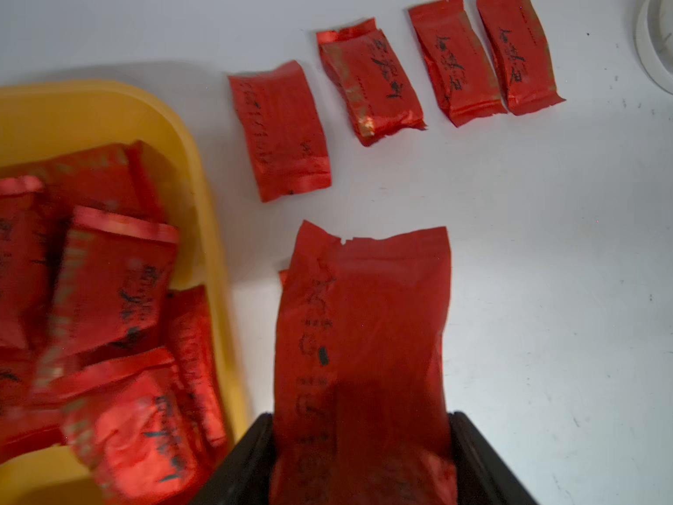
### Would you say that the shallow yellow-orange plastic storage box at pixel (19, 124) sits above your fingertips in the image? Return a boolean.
True

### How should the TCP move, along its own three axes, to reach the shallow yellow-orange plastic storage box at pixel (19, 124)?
Left 7.1in, up 3.0in, forward 4.1in

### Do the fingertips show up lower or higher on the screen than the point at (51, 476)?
Higher

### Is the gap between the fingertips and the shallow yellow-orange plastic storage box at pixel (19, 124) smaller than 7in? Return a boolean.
False

